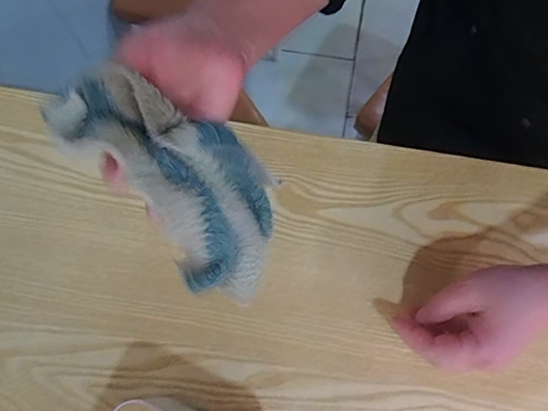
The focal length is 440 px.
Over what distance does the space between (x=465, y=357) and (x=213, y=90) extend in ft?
0.840

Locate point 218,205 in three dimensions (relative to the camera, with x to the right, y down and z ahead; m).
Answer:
(-0.037, 0.000, 0.293)

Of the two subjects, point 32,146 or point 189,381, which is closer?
point 189,381

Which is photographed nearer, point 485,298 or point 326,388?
point 485,298

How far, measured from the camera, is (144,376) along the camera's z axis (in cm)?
38.2

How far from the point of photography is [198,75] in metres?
0.283

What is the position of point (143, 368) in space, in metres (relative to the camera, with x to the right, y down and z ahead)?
(-0.114, 0.143, 0.384)

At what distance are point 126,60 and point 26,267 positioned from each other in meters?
0.267

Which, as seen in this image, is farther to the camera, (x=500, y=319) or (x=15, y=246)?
(x=15, y=246)

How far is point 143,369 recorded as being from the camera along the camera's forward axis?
384mm

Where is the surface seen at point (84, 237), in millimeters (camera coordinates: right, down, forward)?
(-183, 31, 427)

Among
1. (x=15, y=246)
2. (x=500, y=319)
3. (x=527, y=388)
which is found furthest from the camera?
(x=15, y=246)

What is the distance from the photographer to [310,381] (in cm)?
37.6

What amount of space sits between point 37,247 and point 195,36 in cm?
27.8

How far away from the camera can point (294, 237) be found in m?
0.418

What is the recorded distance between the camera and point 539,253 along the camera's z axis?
408mm

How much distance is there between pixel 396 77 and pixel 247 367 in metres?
0.413

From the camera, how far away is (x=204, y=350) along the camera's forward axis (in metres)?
0.387

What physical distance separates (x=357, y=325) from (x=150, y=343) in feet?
0.607

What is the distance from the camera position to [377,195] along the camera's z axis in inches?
16.96

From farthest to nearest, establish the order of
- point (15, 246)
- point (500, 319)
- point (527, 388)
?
point (15, 246)
point (527, 388)
point (500, 319)

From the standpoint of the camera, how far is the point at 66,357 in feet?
1.280

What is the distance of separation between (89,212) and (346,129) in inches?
37.63
